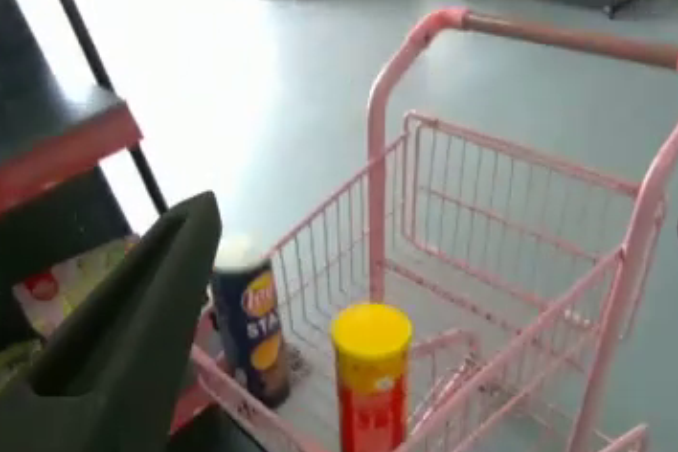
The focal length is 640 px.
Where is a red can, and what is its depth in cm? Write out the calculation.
Pixel: (368, 399)
Opposite edges: (338, 385), (405, 385)
Size in the image = 405 − 338 = 67 px
Actual size ≈ 5.6 cm
Distance from the camera = focal length × actual size ÷ size in the image = 640 × 5.6 ÷ 67 = 53.5 cm
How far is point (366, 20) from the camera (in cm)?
332.8
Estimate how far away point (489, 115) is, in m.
2.471
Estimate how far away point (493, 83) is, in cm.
267.1
